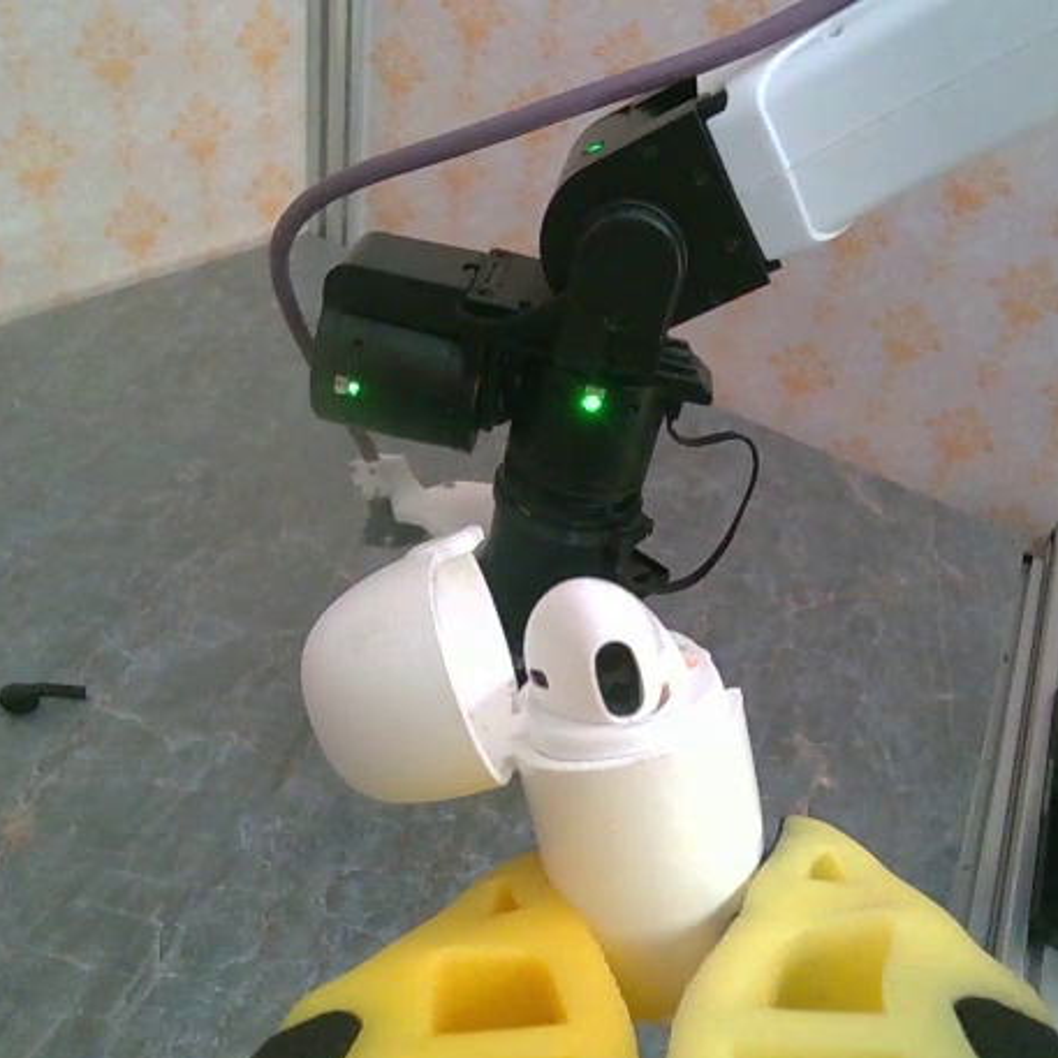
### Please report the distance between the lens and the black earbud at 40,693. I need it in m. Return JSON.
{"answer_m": 0.395}

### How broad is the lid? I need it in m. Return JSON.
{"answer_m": 0.017}

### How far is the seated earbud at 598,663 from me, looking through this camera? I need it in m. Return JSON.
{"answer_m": 0.072}

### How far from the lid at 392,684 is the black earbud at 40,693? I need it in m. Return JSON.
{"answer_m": 0.411}

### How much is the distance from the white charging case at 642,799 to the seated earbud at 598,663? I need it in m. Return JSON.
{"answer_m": 0.011}

